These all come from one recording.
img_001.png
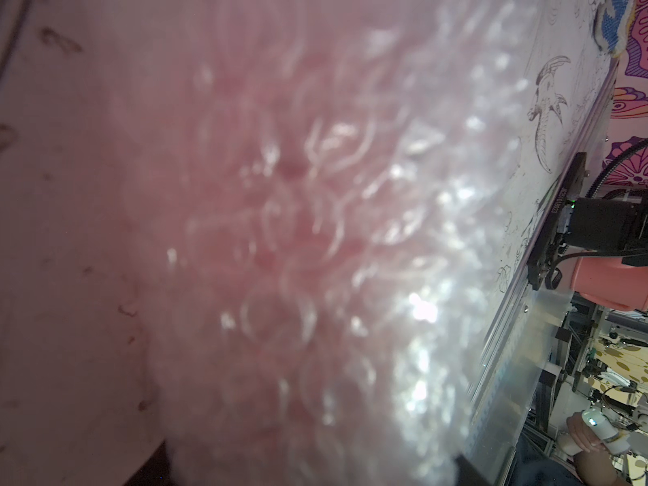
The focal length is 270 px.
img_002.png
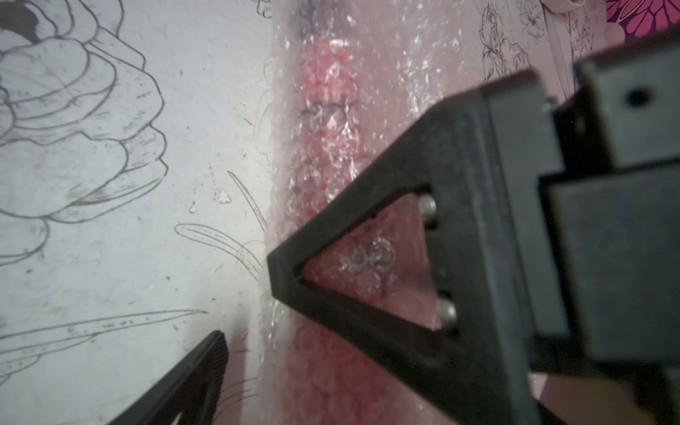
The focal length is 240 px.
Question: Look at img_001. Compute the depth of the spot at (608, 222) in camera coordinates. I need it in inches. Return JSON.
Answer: {"result_in": 13.4}

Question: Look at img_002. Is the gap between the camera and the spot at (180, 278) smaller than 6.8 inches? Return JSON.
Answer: {"result": true}

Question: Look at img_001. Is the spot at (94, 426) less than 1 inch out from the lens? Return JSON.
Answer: {"result": false}

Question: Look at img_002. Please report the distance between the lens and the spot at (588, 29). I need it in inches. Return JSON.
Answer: {"result_in": 16.0}

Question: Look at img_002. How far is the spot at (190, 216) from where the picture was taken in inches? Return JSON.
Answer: {"result_in": 4.4}

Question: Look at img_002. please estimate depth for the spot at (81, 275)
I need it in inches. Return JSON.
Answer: {"result_in": 3.7}

